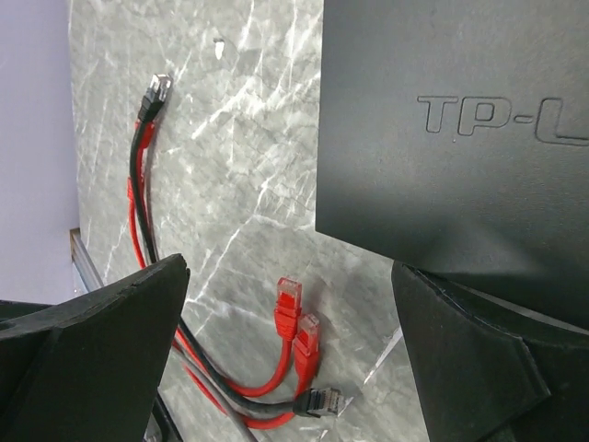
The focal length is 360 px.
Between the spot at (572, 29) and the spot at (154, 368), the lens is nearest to the spot at (572, 29).
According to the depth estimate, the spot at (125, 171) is 38.0 centimetres from the camera.
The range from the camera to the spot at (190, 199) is 28.5 centimetres.
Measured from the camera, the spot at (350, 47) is 12.3 centimetres away.
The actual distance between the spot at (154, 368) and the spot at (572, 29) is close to 14.6 centimetres.
